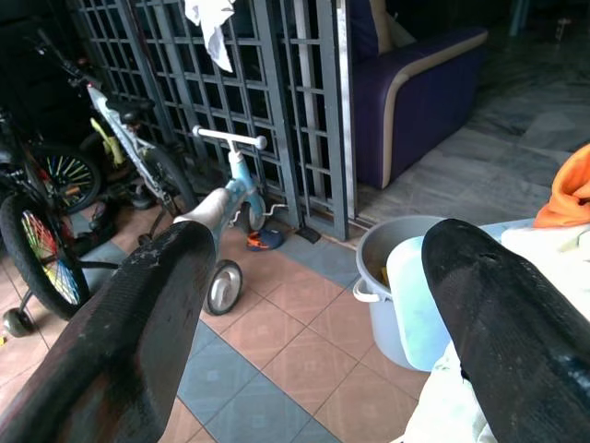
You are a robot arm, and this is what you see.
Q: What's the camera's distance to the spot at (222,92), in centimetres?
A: About 131.5 centimetres.
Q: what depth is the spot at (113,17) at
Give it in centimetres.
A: About 148.8 centimetres.
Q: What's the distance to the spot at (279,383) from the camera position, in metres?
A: About 0.951 metres.
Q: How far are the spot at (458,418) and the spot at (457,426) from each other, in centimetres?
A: About 0.7 centimetres.
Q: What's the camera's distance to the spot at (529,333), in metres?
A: About 0.062 metres.
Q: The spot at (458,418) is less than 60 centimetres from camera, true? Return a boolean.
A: True
